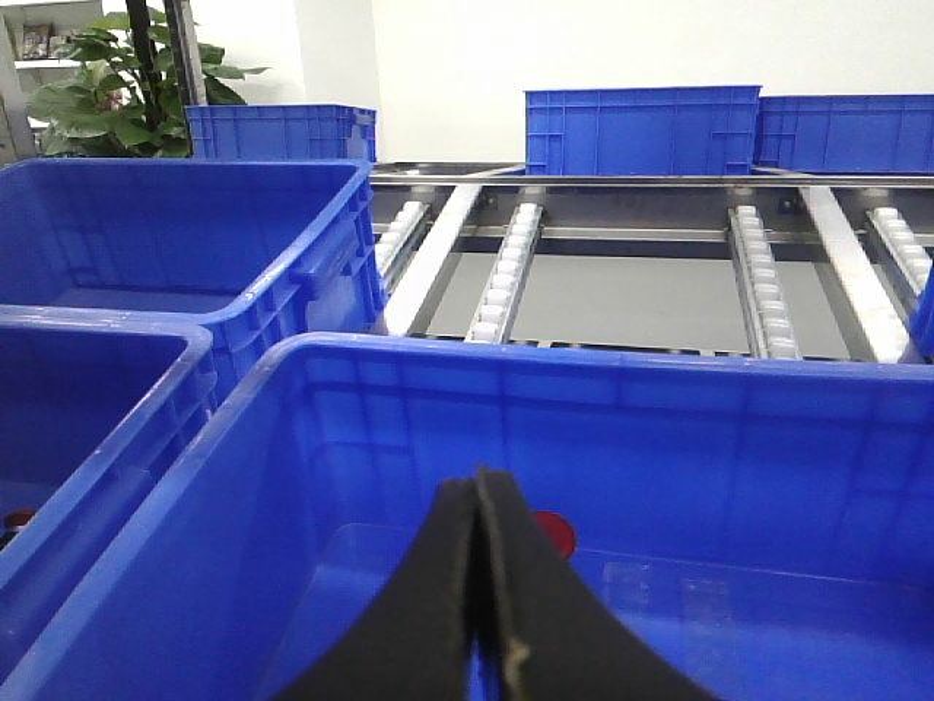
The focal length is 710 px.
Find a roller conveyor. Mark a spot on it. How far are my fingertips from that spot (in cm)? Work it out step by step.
Where the fingertips would meet: pixel (476, 529), depth: about 11.7 cm
Roller conveyor: pixel (502, 270), depth: about 84.1 cm
Forward = object depth - fingertip depth = 84.1 - 11.7 = 72.4 cm
Right of the fingertips: about 3.5 cm
Down from the fingertips: about -10.8 cm
Total distance = sqrt(forward^2 + right^2 + down^2) = sqrt(72.4^2 + 3.5^2 + (-10.8)^2) = 73.3 cm
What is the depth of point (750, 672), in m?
0.404
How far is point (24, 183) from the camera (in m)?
0.792
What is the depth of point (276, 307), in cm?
52.6
